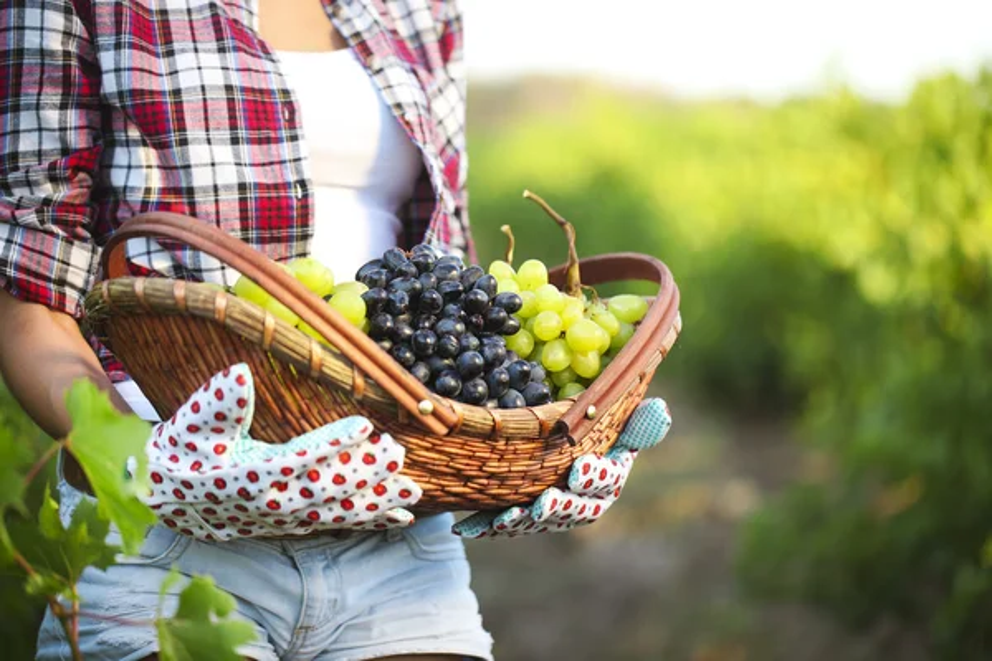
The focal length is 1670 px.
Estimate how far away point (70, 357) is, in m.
1.367
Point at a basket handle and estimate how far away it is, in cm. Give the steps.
Location: (293, 301)
Edge pixels: (141, 215), (458, 417)
Size in the image = sqrt((458 - 141)^2 + (417 - 215)^2) = 376 px
Real size: about 27.8 cm
Distance = focal length * real size / size in the image = 1670 * 27.8 / 376 = 123.5 cm
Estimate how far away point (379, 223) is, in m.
1.586
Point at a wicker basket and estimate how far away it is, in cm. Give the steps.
Location: (364, 372)
Edge pixels: (86, 308), (622, 427)
Size in the image = sqrt((622 - 86)^2 + (427 - 308)^2) = 549 px
Real size: about 41.9 cm
Distance = focal length * real size / size in the image = 1670 * 41.9 / 549 = 127.5 cm
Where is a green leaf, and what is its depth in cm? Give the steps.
Location: (111, 458)
Edge pixels: (83, 380), (139, 546)
Size in the image = sqrt((139 - 83)^2 + (546 - 380)^2) = 175 px
Real size: about 11.2 cm
Distance = focal length * real size / size in the image = 1670 * 11.2 / 175 = 106.9 cm
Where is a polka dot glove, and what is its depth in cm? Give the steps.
Location: (271, 473)
Edge pixels: (149, 456), (420, 493)
Size in the image = sqrt((420 - 149)^2 + (493 - 456)^2) = 274 px
Real size: about 20.4 cm
Distance = focal length * real size / size in the image = 1670 * 20.4 / 274 = 124.3 cm
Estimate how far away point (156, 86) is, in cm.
142.7
